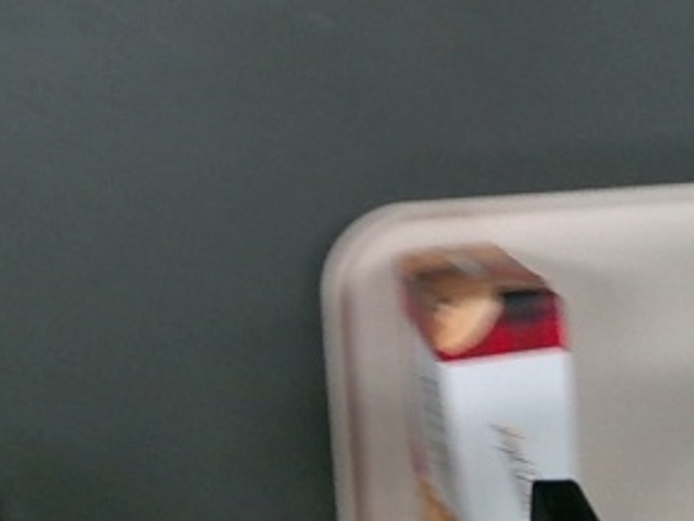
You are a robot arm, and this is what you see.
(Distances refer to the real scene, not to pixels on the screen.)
Say how far the spot at 519,114 is from the spot at 90,15. -> It comes to 0.166 m.
depth from camera for the spot at 514,61 -> It's about 0.353 m away.
Camera-to-spot at 540,153 range? -> The depth is 0.358 m.
Give me the range from the camera to the spot at 692,143. -> It's 0.360 m away.
